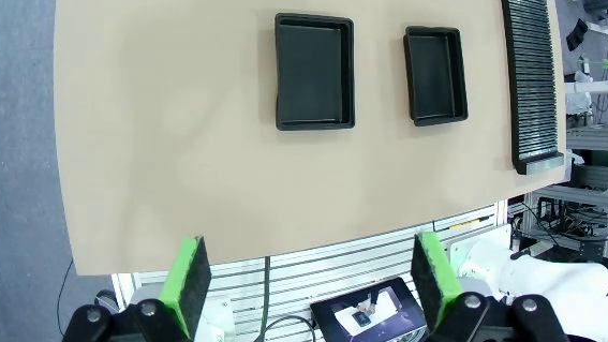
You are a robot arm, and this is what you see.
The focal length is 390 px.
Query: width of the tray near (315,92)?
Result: roughly 12.9 cm
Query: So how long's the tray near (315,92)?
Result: roughly 19.0 cm
